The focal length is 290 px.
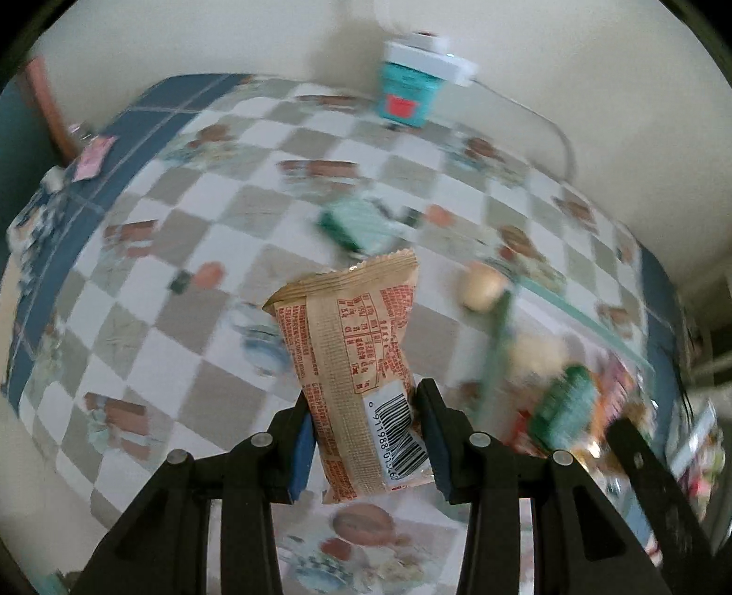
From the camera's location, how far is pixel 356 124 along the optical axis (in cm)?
35.5

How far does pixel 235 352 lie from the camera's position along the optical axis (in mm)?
221

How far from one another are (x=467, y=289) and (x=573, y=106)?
36.2 cm

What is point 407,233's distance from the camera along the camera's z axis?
289 mm

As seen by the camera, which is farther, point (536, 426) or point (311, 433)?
point (536, 426)

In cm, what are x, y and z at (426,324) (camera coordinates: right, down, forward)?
(5.4, 2.4, 25.4)

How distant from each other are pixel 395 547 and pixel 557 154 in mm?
576

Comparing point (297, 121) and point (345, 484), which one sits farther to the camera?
point (297, 121)

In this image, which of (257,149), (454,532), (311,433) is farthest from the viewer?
(257,149)

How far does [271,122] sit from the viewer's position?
1.106 feet

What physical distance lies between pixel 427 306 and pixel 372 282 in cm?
16.1

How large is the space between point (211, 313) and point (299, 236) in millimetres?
110

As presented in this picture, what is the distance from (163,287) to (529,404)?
1.159 feet

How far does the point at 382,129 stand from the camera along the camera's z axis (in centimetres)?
35.7

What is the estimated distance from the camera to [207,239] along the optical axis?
0.256 meters

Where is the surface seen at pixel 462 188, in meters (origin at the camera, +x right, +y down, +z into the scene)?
(0.121, -0.138, 0.330)

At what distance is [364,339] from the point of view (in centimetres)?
9.8

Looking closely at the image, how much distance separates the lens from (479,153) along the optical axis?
0.369m

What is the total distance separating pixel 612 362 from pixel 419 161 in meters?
0.347

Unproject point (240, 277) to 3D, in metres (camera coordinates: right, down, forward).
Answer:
(-0.115, -0.019, 0.246)

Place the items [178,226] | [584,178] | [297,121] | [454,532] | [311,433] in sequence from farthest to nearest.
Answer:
[584,178] → [297,121] → [178,226] → [454,532] → [311,433]

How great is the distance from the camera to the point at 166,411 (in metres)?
0.189

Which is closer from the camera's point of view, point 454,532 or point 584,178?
point 454,532
